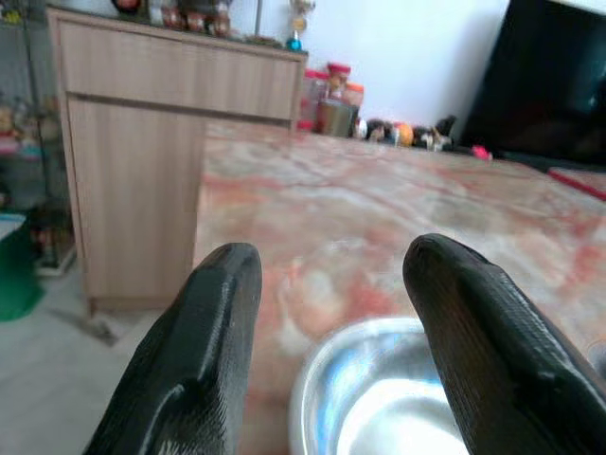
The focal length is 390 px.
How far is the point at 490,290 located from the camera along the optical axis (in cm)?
7.0

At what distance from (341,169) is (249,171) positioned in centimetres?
18.1

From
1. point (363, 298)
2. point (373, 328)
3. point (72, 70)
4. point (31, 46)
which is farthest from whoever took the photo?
point (31, 46)

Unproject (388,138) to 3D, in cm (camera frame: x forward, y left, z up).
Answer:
(159.5, -33.5, 37.6)

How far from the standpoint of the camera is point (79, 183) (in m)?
0.995

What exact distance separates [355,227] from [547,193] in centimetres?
58.3

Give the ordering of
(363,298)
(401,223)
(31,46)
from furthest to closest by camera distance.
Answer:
(31,46), (401,223), (363,298)

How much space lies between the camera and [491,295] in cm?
6.9

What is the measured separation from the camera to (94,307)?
1.207 meters

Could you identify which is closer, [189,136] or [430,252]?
[430,252]

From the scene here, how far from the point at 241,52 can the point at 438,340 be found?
97.2 cm

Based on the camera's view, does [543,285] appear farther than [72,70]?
No

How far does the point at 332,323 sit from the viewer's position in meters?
0.310

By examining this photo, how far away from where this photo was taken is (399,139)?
160.7cm

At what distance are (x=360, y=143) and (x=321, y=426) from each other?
78.2cm

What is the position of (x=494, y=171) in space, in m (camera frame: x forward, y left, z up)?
(0.927, -0.452, 0.141)

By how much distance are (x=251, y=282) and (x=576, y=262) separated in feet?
1.861

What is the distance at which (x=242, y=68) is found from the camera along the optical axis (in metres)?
0.941

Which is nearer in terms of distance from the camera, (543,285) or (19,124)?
(543,285)

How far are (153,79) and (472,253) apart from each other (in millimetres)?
994

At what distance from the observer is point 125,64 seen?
890 mm

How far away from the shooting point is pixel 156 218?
3.554ft

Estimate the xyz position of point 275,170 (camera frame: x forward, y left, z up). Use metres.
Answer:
(0.622, 0.054, 0.096)
